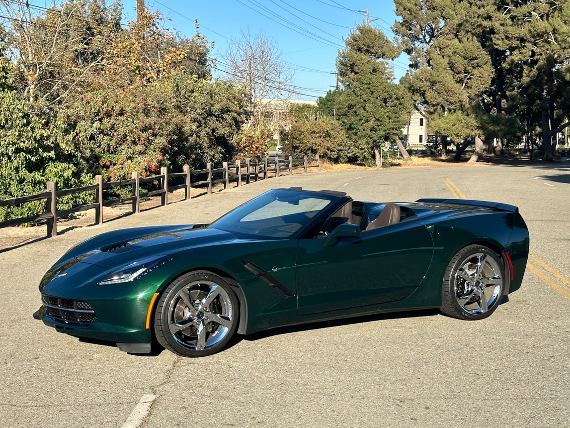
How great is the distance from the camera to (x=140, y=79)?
3019 centimetres

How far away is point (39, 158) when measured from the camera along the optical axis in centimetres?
1579

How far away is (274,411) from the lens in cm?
395

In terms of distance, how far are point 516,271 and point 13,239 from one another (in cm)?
1019

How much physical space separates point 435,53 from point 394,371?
201 feet

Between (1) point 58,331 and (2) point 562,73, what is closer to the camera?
(1) point 58,331

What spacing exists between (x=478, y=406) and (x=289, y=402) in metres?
1.21

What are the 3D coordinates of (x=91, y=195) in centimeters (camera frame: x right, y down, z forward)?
(-551, -53, 1797)

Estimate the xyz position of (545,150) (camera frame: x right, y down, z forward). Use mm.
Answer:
(25742, -6252, 62375)

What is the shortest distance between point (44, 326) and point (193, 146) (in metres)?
21.5

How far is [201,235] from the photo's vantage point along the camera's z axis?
559cm

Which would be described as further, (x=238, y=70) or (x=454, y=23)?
(x=454, y=23)

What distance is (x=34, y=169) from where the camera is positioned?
15.9 metres

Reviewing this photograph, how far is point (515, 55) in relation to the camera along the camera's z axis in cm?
5759

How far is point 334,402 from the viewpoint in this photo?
13.4ft

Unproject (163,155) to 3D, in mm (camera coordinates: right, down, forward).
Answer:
(-4288, -2074, 22266)

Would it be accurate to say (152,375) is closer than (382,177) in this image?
Yes

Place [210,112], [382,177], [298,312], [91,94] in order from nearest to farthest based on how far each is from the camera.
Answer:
[298,312] → [91,94] → [210,112] → [382,177]

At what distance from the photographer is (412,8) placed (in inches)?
2510

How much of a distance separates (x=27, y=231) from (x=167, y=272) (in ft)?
35.5

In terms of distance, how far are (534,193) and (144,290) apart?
2068cm

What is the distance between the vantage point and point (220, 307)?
16.5 feet

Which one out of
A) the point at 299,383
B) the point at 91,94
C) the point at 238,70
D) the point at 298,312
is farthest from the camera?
the point at 238,70
